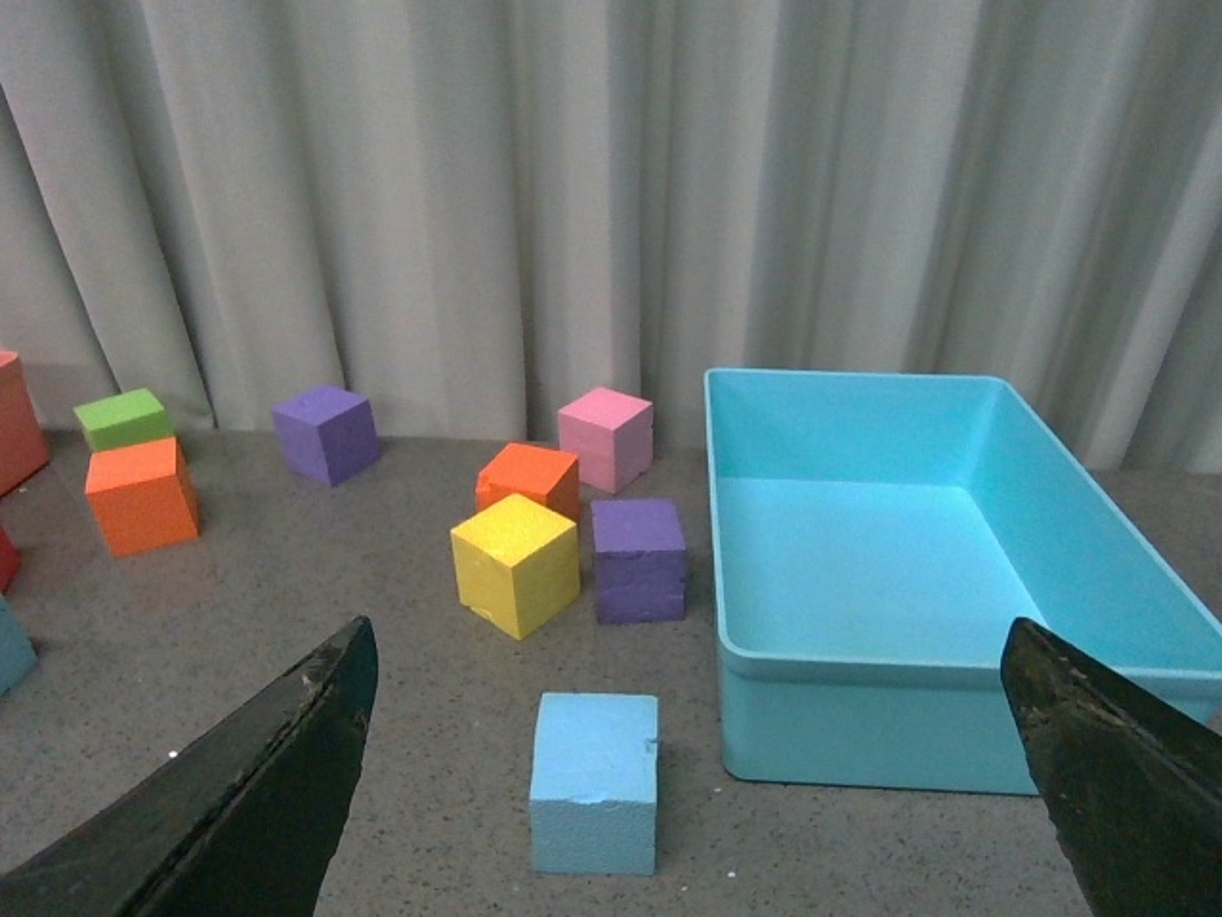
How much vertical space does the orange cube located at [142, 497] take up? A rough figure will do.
61 mm
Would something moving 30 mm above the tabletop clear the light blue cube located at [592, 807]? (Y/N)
N
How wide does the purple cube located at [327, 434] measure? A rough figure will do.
89 mm
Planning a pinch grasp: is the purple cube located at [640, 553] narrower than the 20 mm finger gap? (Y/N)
N
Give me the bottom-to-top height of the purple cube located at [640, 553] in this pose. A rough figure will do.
63 mm
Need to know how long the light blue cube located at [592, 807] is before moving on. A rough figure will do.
80 mm
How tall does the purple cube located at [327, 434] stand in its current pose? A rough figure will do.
60 mm
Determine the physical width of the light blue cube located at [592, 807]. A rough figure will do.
55 mm
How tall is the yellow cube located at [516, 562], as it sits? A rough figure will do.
65 mm
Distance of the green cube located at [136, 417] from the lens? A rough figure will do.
654 mm
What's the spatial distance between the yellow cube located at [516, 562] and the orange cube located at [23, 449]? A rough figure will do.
508 mm
